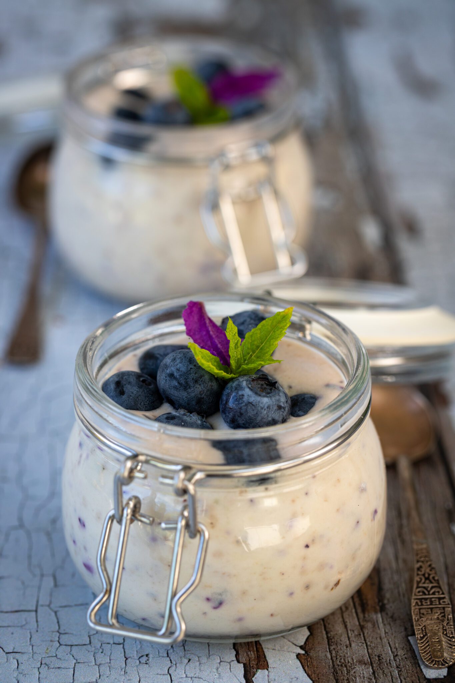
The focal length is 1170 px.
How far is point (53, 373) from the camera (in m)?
0.432
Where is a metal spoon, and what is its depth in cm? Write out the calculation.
Position in the image: (37, 211)
Opposite edges: (24, 361), (39, 148)
Apparent size = √((39 − 24)² + (361 − 148)²) = 214 px
Real size ≈ 9.3 cm
Depth = focal length × real size ÷ apparent size = 1170 × 9.3 ÷ 214 = 50.8 cm
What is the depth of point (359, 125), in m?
0.601
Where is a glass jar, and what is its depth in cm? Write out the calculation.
Position in the image: (215, 504)
Opposite edges: (63, 493), (385, 496)
Apparent size = √((385 − 63)² + (496 − 493)²) = 322 px
Real size ≈ 8.2 cm
Depth = focal length × real size ÷ apparent size = 1170 × 8.2 ÷ 322 = 29.8 cm
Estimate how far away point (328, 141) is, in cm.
59.3
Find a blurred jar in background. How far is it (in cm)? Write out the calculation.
Position in the image: (177, 178)
Opposite edges: (63, 129), (306, 231)
Apparent size = √((306 − 63)² + (231 − 129)²) = 264 px
Real size ≈ 9.8 cm
Depth = focal length × real size ÷ apparent size = 1170 × 9.8 ÷ 264 = 43.4 cm
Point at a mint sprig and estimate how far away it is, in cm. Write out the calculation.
Position in the image: (247, 348)
Opposite edges: (206, 369), (289, 324)
Apparent size = √((289 − 206)² + (369 − 324)²) = 94 px
Real size ≈ 2.5 cm
Depth = focal length × real size ÷ apparent size = 1170 × 2.5 ÷ 94 = 31.1 cm
